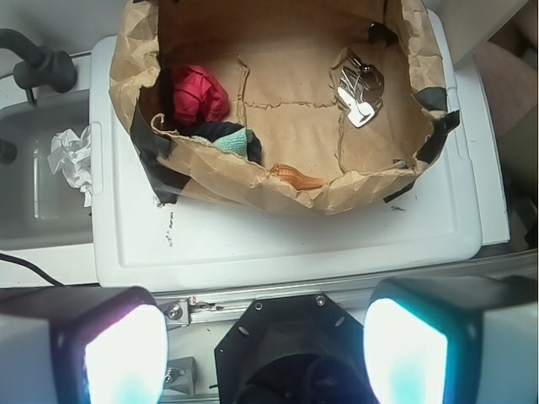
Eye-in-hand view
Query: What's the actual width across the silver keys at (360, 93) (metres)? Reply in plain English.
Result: The estimated width of the silver keys at (360, 93) is 0.055 metres.
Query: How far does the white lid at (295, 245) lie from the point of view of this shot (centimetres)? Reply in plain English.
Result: The white lid at (295, 245) sits 28.5 centimetres from the camera.
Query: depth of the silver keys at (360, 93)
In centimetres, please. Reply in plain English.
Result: The estimated depth of the silver keys at (360, 93) from the camera is 29.5 centimetres.
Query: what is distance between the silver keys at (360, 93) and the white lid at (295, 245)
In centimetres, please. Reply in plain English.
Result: The distance separating the silver keys at (360, 93) and the white lid at (295, 245) is roughly 17.8 centimetres.
